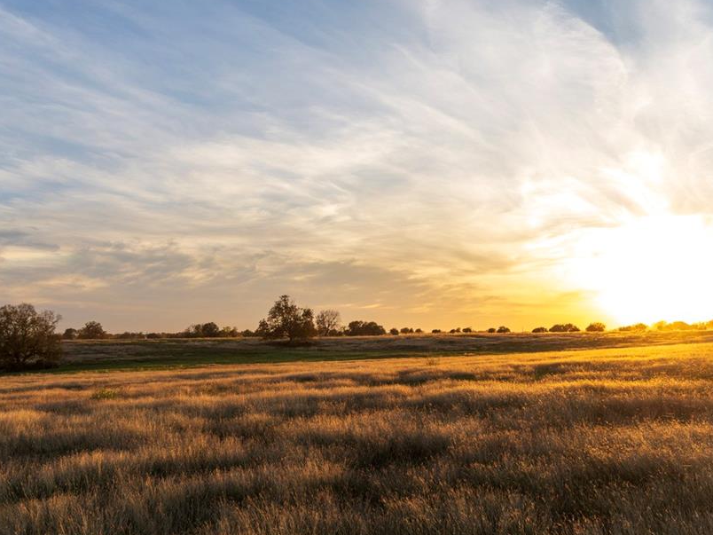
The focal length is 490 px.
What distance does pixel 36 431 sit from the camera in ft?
31.0

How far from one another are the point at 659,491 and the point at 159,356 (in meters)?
77.4

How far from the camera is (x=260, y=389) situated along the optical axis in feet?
59.1

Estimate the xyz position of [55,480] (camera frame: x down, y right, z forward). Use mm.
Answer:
(2793, -3941, 6221)

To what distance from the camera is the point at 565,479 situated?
537 cm

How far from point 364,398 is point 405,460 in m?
6.78

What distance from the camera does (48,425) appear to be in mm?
10459

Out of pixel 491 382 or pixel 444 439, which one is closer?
pixel 444 439

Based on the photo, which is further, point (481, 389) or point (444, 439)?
point (481, 389)

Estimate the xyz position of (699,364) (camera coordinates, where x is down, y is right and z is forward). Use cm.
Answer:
(371, 1298, 1914)

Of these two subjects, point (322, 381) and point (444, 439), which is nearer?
point (444, 439)

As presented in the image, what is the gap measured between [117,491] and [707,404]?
419 inches

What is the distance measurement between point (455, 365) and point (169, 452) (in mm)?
21036

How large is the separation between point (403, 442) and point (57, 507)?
475cm

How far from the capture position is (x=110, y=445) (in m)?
8.46

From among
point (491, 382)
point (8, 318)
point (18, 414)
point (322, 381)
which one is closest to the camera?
point (18, 414)

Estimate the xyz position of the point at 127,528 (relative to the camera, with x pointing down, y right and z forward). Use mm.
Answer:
(2479, -2176, 4529)

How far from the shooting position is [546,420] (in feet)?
29.4

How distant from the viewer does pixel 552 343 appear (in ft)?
256

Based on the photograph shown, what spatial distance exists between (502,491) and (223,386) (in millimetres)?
17029

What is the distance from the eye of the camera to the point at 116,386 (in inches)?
902

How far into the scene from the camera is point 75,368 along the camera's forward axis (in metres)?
60.0

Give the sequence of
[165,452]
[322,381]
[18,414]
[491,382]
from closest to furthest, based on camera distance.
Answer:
[165,452] → [18,414] → [491,382] → [322,381]
